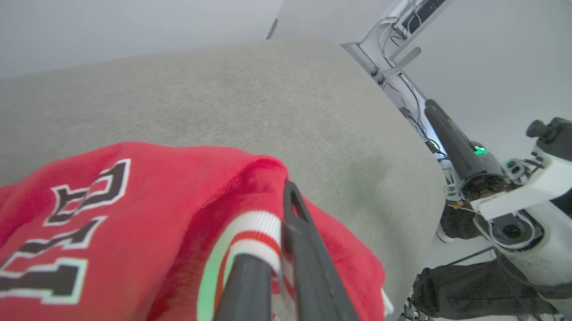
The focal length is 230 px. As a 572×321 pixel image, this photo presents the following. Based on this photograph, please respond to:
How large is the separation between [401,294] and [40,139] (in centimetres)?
47.3

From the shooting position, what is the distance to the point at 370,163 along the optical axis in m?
0.397

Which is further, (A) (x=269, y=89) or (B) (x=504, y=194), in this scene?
(A) (x=269, y=89)

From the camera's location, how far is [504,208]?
24.6 centimetres

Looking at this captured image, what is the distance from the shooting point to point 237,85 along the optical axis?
329 mm

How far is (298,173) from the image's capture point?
0.304m

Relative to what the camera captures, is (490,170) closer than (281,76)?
Yes

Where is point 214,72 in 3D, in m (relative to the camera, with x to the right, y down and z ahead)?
(-0.104, -0.128, 0.324)

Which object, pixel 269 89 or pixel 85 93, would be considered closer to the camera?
pixel 85 93

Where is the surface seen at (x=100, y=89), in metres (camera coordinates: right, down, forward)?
(-0.204, -0.078, 0.238)

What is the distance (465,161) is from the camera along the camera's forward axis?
10.39 inches

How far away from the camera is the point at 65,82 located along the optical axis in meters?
0.226

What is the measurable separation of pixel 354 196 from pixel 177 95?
282 mm

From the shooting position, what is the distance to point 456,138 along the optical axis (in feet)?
0.892

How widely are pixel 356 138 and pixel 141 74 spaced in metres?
0.337

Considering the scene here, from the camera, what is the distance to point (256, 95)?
1.101 ft

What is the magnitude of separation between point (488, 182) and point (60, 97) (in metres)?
0.469

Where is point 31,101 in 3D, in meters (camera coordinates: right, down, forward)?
(-0.249, -0.058, 0.203)

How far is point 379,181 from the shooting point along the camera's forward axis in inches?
15.56

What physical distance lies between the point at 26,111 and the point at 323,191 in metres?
0.334

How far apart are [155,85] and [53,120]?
0.350ft
